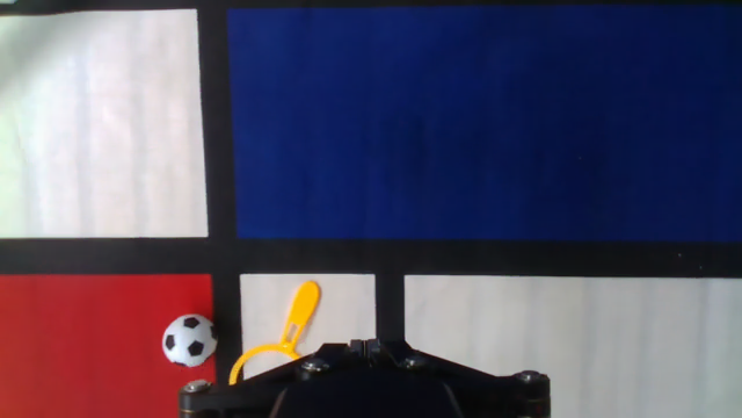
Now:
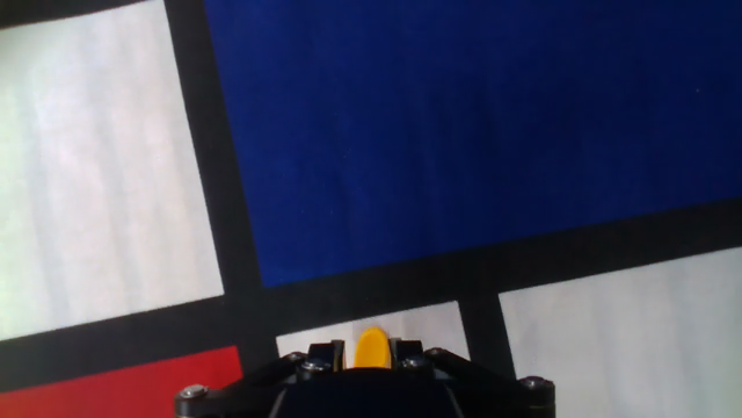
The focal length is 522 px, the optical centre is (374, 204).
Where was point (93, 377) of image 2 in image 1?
[104, 278]
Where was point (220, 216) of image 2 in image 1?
[214, 181]
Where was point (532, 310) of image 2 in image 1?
[426, 291]
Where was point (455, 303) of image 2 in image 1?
[372, 276]
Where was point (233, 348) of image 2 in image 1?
[208, 276]
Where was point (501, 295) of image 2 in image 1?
[406, 276]
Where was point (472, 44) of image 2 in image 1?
[421, 90]
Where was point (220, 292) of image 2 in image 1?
[205, 234]
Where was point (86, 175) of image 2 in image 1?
[120, 132]
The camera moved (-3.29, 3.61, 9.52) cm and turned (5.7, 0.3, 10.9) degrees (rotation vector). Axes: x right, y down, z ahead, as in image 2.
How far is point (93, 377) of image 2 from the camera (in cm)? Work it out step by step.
Match in image 1: (104, 278)
Lens distortion: small
Without the rotation = (104, 278) rotated by (-5.7, -0.3, -10.9) degrees = (118, 384)
Disparity in x = 118 − 93 = 25 px
Pixels from centre = 118 − 374 = -256 px
Depth = (focal length × move right − pixels from centre × move ahead) / disparity = (522 × (-3.29) − (-256) × 9.52) / 25 = (-1717.38 − (-2437.12)) / 25 = 719.74 / 25 = 28.8 cm
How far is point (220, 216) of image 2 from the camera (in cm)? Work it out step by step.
Match in image 1: (214, 181)
Lens distortion: small
Without the rotation = (214, 181) rotated by (-5.7, -0.3, -10.9) degrees = (214, 264)
Disparity in y = 264 − 216 = 48 px
Pixels from centre = 264 − 204 = 60 px
Depth = (focal length × move down − pixels from centre × move ahead) / disparity = (522 × 3.61 − 60 × 9.52) / 48 = (1884.42 − 571.2) / 48 = 1313.22 / 48 = 27.4 cm
